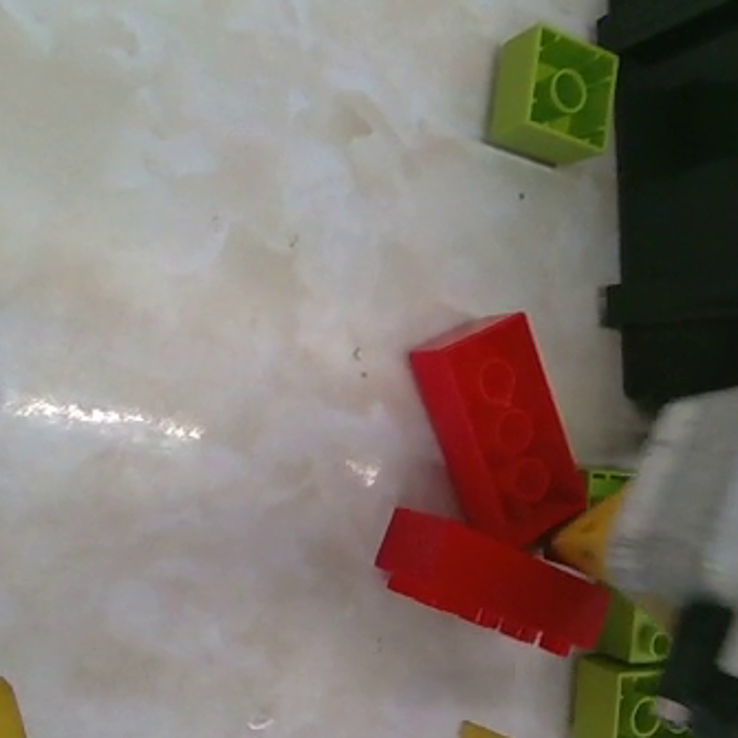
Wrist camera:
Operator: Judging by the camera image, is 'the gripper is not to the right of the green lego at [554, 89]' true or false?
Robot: true
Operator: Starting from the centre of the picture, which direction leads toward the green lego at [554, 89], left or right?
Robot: right
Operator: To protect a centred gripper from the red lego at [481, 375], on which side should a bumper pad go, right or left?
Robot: right
